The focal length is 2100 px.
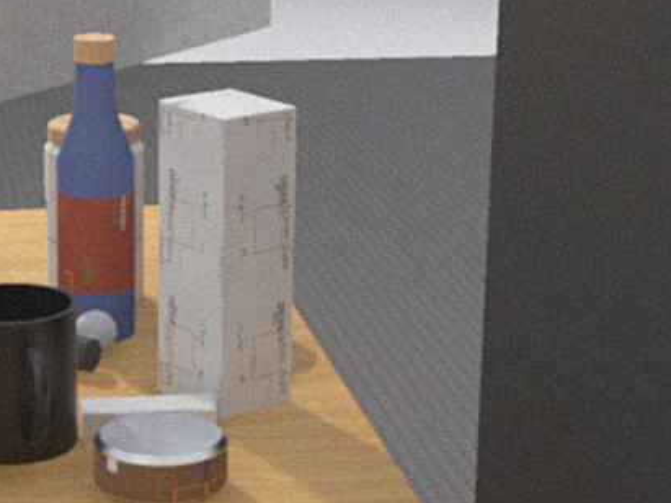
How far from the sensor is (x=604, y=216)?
5.719 feet

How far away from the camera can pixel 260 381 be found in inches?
57.55

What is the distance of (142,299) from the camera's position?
1702 millimetres

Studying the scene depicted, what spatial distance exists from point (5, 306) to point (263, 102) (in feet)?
0.74

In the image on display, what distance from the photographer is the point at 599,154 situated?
174.9 cm

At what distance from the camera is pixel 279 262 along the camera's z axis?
144.8 centimetres

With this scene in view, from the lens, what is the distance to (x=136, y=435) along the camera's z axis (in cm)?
132.0

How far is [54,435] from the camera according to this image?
1366 millimetres

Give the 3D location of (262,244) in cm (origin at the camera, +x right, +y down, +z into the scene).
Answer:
(-5.0, -0.5, 143.3)

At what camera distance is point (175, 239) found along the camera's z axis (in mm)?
1451

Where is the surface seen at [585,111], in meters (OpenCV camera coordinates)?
(0.210, -0.117, 1.781)

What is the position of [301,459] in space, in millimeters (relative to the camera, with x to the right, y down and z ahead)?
(-23, 137, 1382)

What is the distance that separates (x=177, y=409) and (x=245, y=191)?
154 mm

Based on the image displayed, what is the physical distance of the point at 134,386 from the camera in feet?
4.94
